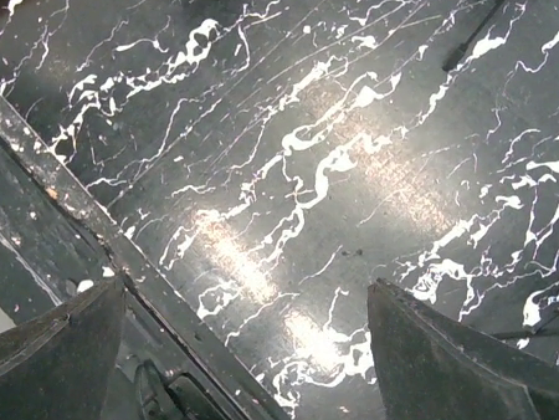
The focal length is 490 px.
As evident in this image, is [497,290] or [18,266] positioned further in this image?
[18,266]

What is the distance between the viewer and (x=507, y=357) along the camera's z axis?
0.289ft

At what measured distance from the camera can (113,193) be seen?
0.470 metres

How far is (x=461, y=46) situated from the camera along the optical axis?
1.407ft

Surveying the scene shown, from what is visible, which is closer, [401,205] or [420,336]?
[420,336]

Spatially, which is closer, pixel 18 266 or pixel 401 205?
pixel 401 205

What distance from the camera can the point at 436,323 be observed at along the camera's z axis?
10.6cm

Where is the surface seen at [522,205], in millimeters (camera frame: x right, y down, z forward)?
(214, -4, 442)

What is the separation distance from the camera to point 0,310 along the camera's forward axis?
48.6 centimetres

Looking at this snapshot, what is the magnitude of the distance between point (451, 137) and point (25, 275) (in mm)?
435

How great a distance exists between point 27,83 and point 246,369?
355 millimetres

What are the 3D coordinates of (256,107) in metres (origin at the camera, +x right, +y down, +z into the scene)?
(-0.022, -0.094, 0.453)

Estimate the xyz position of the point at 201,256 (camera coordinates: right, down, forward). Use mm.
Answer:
(-75, 45, 467)

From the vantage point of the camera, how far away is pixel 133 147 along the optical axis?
0.465 m

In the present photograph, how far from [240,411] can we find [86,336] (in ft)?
1.354

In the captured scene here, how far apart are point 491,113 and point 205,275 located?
0.297 metres

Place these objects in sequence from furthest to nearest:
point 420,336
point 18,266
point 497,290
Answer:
point 18,266 > point 497,290 > point 420,336

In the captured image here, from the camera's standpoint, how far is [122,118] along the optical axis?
46.4cm

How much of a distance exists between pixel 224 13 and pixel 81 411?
41.2 cm

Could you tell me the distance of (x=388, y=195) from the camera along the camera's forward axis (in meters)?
0.450

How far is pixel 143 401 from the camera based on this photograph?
18.75 inches

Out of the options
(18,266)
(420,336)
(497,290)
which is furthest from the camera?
(18,266)

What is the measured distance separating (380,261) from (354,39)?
202mm
